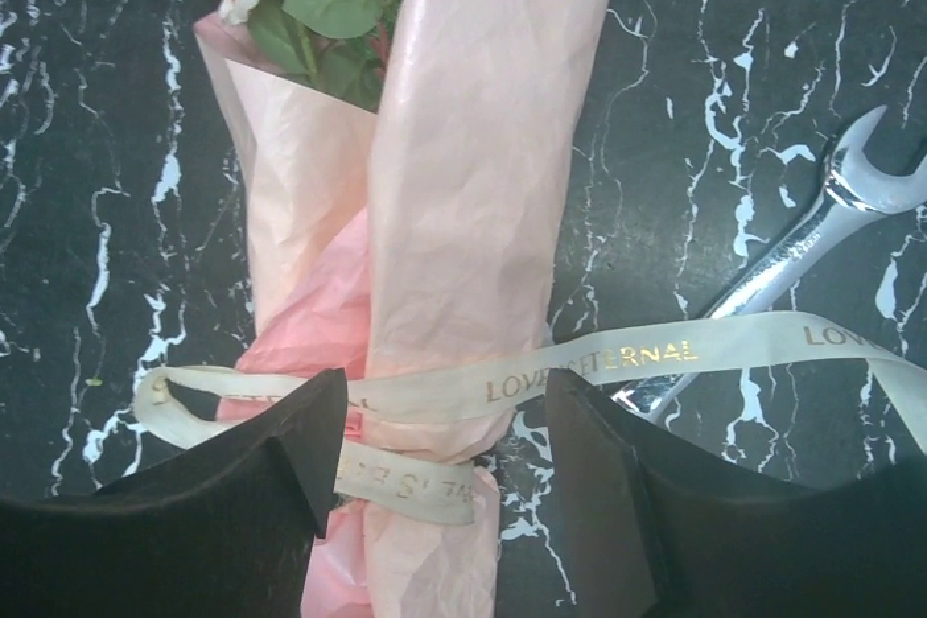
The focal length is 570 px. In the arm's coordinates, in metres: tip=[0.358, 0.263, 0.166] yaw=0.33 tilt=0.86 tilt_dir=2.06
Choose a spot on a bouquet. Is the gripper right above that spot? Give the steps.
Bouquet: pixel (399, 89)
Going straight down, the gripper lands at: (484, 348)
Gap right in the picture: about -0.024 m
Gap up in the picture: about 0.093 m
Picture right, in the arm's axes = (cos(yaw), sin(yaw)) = (cos(0.33), sin(0.33)) = (0.946, 0.324)
Picture up, in the arm's axes = (-sin(yaw), cos(yaw)) = (-0.324, 0.946)
Move = gap right * picture right + gap up * picture up = -0.024 * (0.946, 0.324) + 0.093 * (-0.324, 0.946) = (-0.053, 0.080) m
Target = tip + move = (0.358, 0.263) + (-0.053, 0.080) = (0.305, 0.343) m
Length of the move = sqrt((-0.053)^2 + 0.080^2) = 0.096 m
Lined up (within 0.02 m)? 0.096 >= 0.02, so no
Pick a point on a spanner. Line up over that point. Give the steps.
Spanner: pixel (865, 196)
Going straight down, the gripper lands at: (484, 348)
Gap right in the picture: about 0.168 m
Gap up in the picture: about 0.066 m
Picture right, in the arm's axes = (cos(yaw), sin(yaw)) = (cos(0.33), sin(0.33)) = (0.946, 0.324)
Picture up, in the arm's axes = (-sin(yaw), cos(yaw)) = (-0.324, 0.946)
Move = gap right * picture right + gap up * picture up = 0.168 * (0.946, 0.324) + 0.066 * (-0.324, 0.946) = (0.138, 0.117) m
Target = tip + move = (0.358, 0.263) + (0.138, 0.117) = (0.496, 0.380) m
Length of the move = sqrt(0.138^2 + 0.117^2) = 0.181 m
Lined up already (within 0.02 m)? 0.181 >= 0.02, so no
